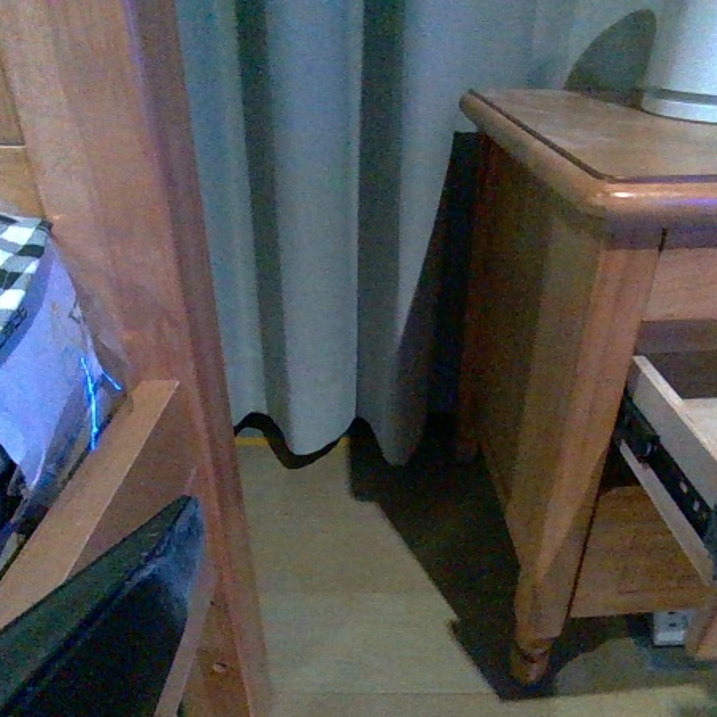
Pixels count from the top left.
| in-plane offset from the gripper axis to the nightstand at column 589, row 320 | right by 113 millimetres / down by 91 millimetres |
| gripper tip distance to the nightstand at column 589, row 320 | 322 millimetres |
